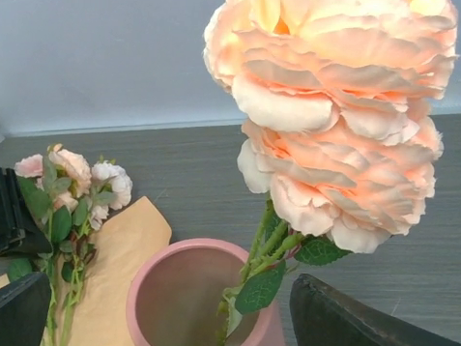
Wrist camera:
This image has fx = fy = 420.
Depth-wise, which is further back, the peach blossom at (320,58) or the leaf at (260,289)?
Answer:
the leaf
I'm curious how long the leaf at (260,289) is.
Answer:
2.8 centimeters
